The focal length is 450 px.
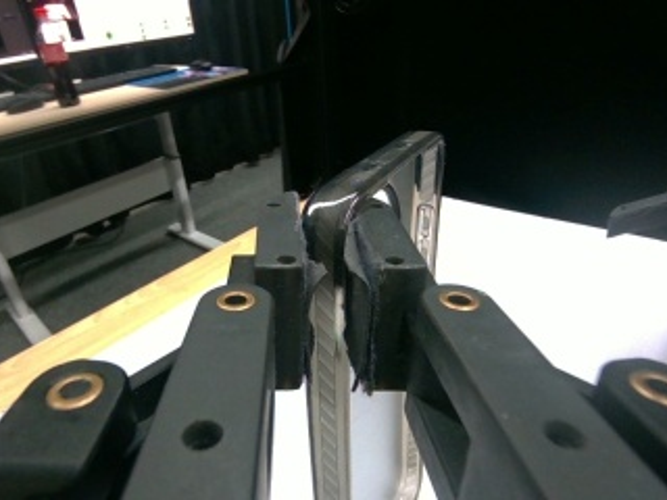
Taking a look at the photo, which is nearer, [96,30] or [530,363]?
[530,363]

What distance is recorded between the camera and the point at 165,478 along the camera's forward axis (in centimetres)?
4.5

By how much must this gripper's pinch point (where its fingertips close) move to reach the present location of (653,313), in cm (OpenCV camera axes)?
(30.1, 5.8, 34.2)

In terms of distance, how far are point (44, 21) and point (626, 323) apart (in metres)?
1.684

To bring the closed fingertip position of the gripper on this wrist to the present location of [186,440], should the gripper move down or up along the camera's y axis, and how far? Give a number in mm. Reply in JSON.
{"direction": "down", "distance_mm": 20}

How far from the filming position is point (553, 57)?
1113 millimetres

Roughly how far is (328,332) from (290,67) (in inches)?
59.52

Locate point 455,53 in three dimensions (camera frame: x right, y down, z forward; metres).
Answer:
(0.331, -0.542, 1.278)

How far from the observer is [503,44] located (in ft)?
3.881

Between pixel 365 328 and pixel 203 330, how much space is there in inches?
1.39

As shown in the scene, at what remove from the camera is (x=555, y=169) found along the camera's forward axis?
1204 mm

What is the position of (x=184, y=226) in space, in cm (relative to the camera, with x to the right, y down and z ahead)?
(-66.8, -10.7, 196.9)

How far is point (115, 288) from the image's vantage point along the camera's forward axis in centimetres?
171.2

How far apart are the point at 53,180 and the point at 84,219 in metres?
0.325

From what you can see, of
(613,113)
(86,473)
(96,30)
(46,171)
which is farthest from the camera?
(46,171)

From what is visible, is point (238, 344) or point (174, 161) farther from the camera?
point (174, 161)

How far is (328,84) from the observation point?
154.4cm

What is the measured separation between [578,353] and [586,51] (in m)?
0.912

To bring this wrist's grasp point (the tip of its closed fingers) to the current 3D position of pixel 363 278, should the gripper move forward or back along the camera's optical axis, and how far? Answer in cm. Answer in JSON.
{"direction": "back", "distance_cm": 2.1}

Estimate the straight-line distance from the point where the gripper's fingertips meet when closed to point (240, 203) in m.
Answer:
2.253

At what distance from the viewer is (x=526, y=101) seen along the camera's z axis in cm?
119.2

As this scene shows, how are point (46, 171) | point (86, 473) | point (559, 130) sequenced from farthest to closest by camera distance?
point (46, 171) → point (559, 130) → point (86, 473)

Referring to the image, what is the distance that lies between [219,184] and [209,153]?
18.5 centimetres

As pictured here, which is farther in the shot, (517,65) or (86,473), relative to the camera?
(517,65)

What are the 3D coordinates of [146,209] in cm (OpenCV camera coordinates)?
(-100.9, -21.9, 235.8)

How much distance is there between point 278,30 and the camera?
2.574 metres

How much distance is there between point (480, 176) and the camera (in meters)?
1.362
